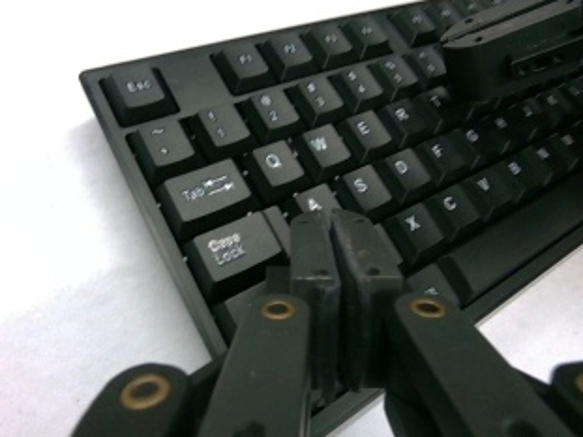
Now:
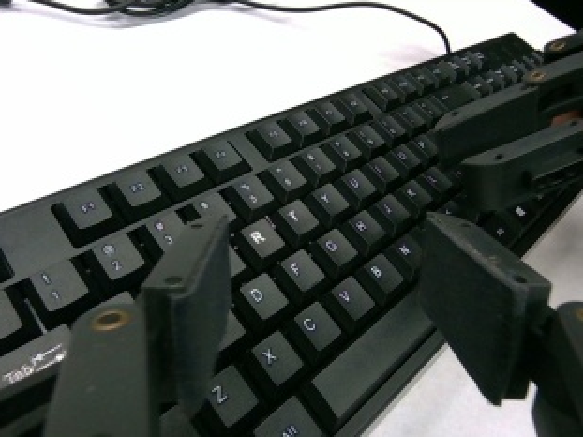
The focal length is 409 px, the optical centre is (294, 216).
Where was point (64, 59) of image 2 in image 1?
out of view
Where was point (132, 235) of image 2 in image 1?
[286, 92]
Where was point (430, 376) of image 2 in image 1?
[548, 281]
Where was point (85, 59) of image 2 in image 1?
out of view
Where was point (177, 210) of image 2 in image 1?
[327, 77]
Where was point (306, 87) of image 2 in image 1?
out of view
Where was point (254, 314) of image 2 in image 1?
[398, 183]
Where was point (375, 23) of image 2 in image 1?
out of view
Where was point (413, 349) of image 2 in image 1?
[545, 248]
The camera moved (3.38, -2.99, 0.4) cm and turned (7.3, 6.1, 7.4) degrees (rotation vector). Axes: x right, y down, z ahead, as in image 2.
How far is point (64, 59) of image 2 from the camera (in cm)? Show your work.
In image 1: out of view, so can't triangulate
Depth ≈ 21.1 cm
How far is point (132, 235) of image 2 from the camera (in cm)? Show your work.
In image 1: (286, 92)
Lens distortion: small
Without the rotation = (286, 92) rotated by (-7.3, -6.1, -7.4) degrees = (231, 151)
Parallax in x = 231 - 132 = 99 px
Pixels from centre = 231 - 294 = -63 px
Depth = (focal length · move right - pixels from centre · move ahead) / parallax = (409 · 3.38 - (-63) · 0.4) / 99 = (1382.42 - (-25.2)) / 99 = 1407.62 / 99 = 14.2 cm
